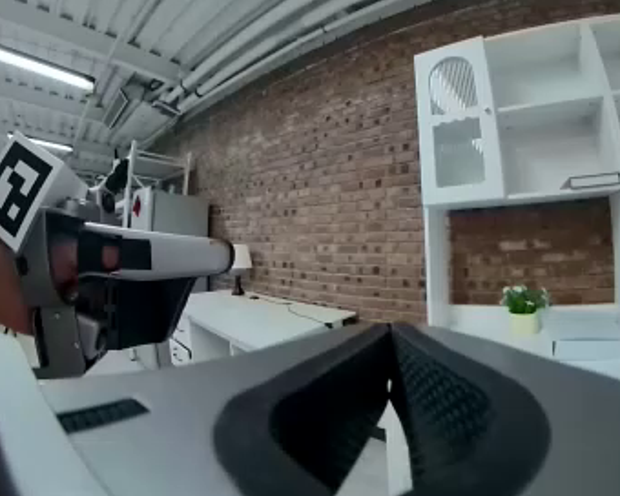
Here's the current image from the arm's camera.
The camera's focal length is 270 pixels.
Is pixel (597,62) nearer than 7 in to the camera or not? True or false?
false
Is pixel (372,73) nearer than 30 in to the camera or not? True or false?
false
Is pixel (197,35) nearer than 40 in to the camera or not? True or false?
false
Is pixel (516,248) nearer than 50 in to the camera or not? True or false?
true
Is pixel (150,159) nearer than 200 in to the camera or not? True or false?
true
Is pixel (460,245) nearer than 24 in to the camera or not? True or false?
false
